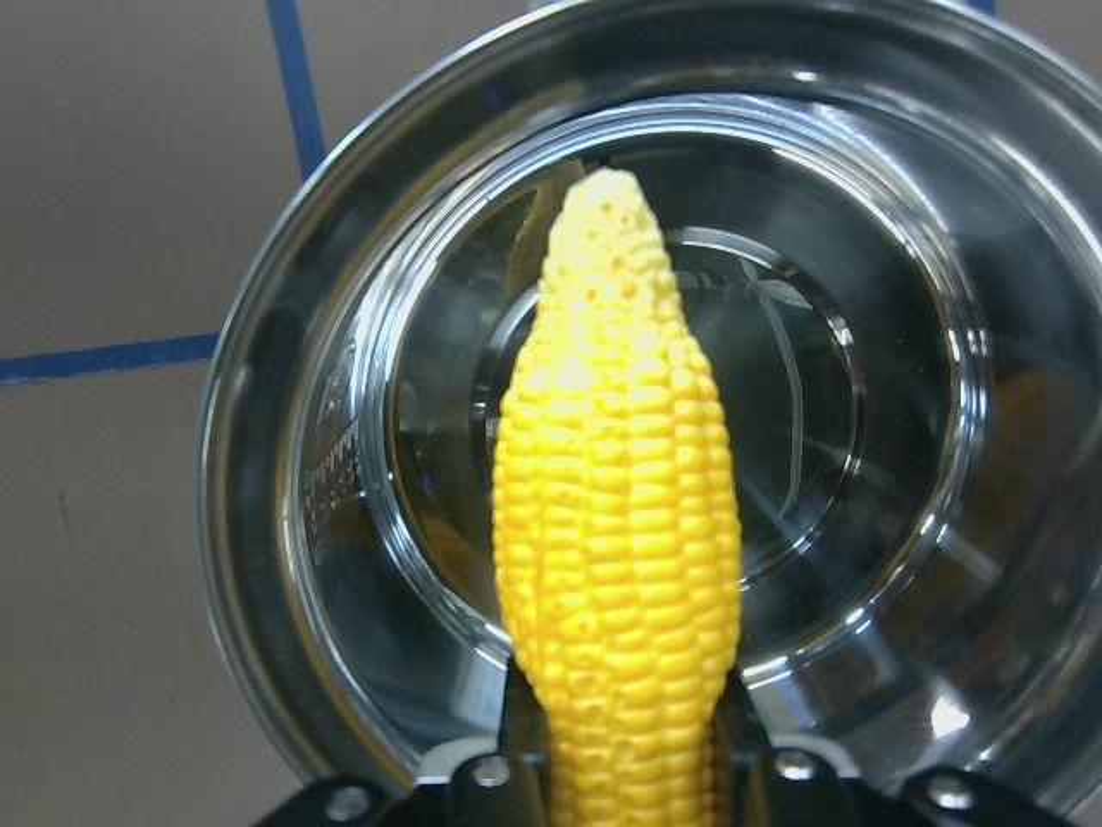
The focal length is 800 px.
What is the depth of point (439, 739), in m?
0.22
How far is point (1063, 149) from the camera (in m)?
0.16
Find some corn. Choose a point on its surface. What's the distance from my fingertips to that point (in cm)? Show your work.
Where the fingertips would meet: pixel (617, 702), depth ≈ 16.0 cm
Corn: pixel (622, 516), depth ≈ 12.6 cm
Ahead = object depth - fingertip depth = 12.6 - 16.0 = -3.4 cm
Right of the fingertips ≈ -0.2 cm
Down from the fingertips ≈ -4.2 cm
Total distance = √(ahead² + right² + down²) = √((-3.4)² + (-0.2)² + (-4.2)²) = 5.4 cm
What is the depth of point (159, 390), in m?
0.31
